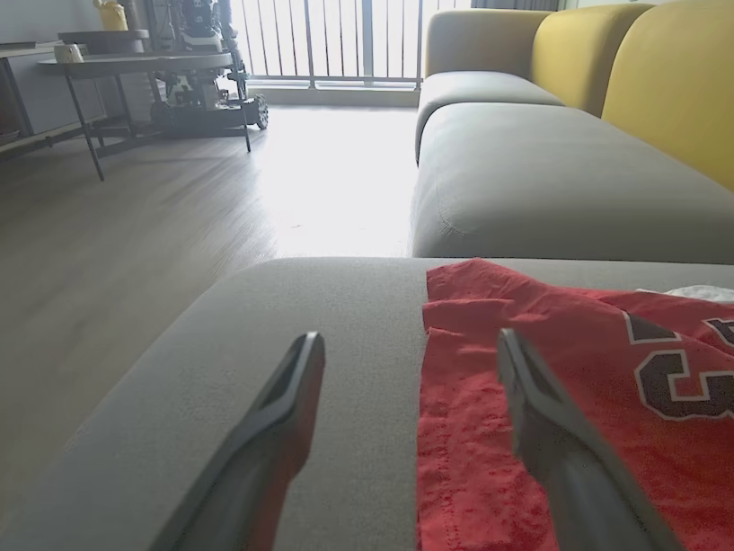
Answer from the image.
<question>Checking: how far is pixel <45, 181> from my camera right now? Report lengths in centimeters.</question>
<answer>201.7 centimeters</answer>
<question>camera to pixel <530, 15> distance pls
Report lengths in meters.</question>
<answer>2.297 meters</answer>
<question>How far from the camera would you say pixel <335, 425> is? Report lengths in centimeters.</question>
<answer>27.2 centimeters</answer>
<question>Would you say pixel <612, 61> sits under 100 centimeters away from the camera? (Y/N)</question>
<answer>N</answer>
